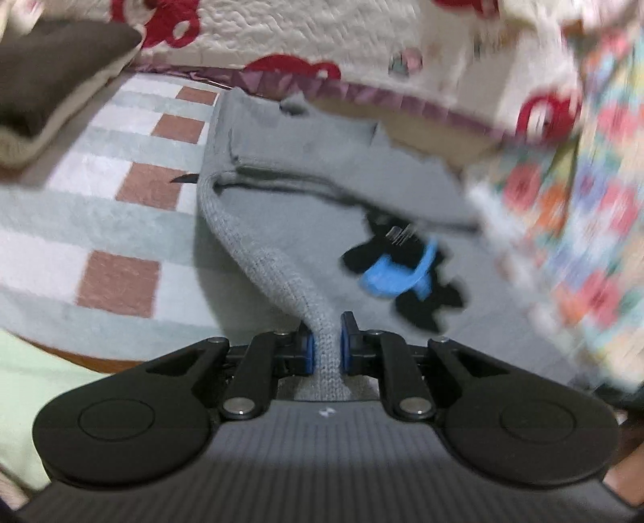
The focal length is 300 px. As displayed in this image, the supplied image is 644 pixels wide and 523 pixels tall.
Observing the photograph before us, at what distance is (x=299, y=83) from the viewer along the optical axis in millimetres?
543

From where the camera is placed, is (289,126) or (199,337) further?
(289,126)

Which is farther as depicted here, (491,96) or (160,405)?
(491,96)

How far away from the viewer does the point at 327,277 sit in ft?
0.98

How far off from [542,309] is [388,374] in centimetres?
65.6

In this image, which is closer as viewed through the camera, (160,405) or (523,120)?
(160,405)

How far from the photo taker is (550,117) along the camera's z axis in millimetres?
596

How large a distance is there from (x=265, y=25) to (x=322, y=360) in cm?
58.0

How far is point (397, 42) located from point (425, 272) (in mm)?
472

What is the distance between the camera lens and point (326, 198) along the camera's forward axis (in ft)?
1.24

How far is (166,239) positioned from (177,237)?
1.2 centimetres

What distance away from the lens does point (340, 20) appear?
453 mm

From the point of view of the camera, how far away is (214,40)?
437 mm

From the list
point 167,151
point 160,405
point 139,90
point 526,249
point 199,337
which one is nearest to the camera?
point 160,405

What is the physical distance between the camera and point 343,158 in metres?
0.44

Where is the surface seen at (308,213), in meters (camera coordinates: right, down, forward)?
(-0.019, -0.043, 0.346)

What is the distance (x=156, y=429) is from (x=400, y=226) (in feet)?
1.32

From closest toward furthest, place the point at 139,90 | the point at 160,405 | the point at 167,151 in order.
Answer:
the point at 160,405, the point at 167,151, the point at 139,90

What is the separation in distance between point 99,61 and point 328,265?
40.8 cm

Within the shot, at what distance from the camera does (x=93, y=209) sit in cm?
22.4

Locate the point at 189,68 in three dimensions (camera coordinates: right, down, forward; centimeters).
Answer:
(-26.5, -35.7, 47.0)

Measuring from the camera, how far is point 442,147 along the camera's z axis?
716mm

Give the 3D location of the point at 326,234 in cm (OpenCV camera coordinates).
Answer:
(0.2, -1.9, 34.0)
